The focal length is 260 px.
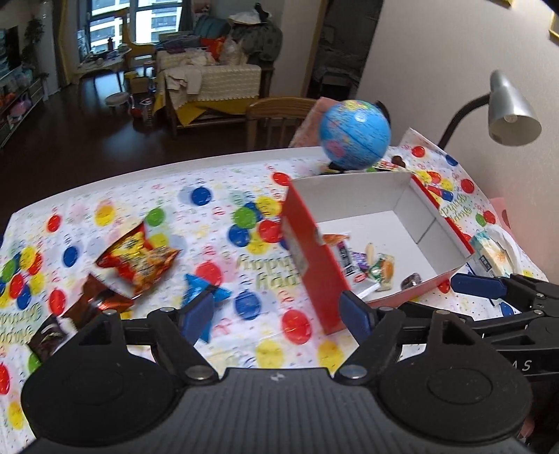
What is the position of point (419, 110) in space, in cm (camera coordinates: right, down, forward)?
(56.1, -48.2, 83.8)

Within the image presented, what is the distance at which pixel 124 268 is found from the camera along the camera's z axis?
0.31 m

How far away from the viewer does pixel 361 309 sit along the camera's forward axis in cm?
11.2

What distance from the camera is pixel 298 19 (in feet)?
4.95

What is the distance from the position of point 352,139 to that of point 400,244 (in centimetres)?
22.9

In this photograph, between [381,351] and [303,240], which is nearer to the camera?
[381,351]

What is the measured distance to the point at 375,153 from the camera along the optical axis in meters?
0.43

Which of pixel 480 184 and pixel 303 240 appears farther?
pixel 480 184

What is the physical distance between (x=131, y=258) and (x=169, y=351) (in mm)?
291

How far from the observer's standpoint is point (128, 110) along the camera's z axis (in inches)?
86.99

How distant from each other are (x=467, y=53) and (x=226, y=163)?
0.89 metres

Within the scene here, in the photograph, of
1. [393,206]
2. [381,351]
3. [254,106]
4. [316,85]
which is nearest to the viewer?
[381,351]

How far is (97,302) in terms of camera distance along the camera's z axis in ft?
0.89

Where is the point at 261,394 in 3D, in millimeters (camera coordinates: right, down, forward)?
(-4, 37, 52)

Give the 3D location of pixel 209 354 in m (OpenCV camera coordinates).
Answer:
(-0.088, 0.158, 0.306)

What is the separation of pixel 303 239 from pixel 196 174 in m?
0.29

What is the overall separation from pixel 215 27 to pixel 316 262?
129.12 inches

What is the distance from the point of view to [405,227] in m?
0.52

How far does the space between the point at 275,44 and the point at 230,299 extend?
6.416 feet

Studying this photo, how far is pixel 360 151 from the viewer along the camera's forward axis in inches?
16.61

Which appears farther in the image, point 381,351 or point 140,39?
point 140,39

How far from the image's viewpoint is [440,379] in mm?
49

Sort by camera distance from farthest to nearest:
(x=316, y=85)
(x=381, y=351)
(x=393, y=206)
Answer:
1. (x=316, y=85)
2. (x=393, y=206)
3. (x=381, y=351)
